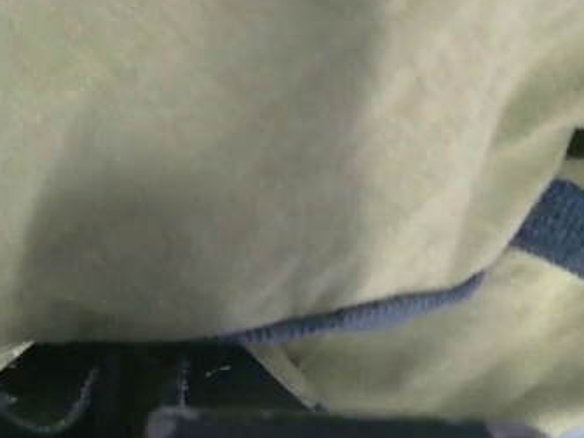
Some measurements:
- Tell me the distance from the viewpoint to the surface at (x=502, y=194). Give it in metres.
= 0.12
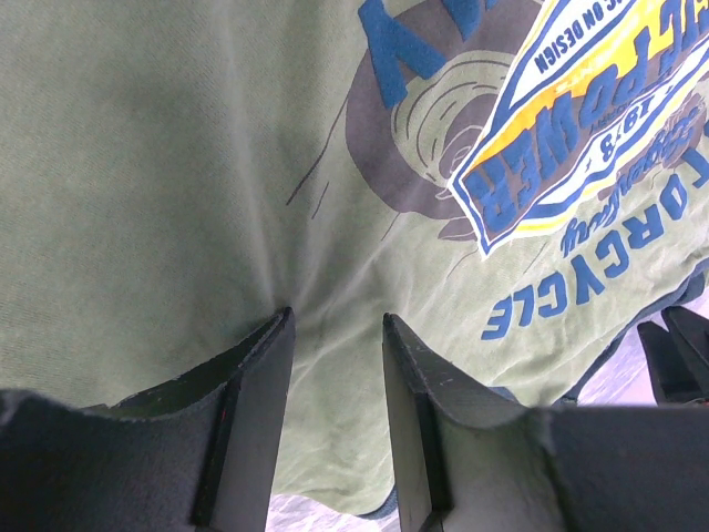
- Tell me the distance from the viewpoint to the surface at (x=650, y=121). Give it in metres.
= 0.21
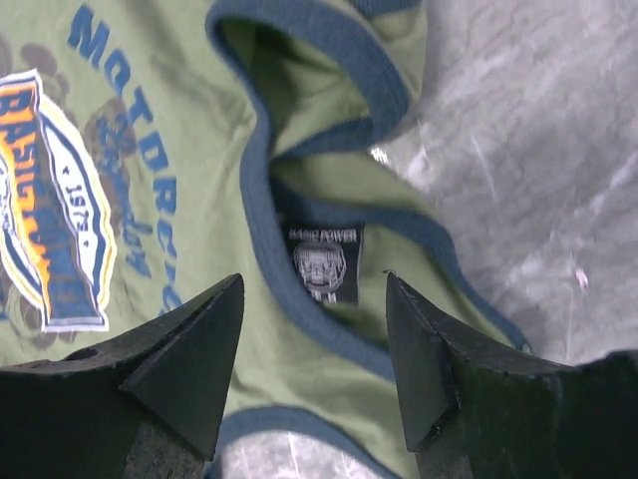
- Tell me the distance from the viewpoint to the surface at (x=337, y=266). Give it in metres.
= 0.18
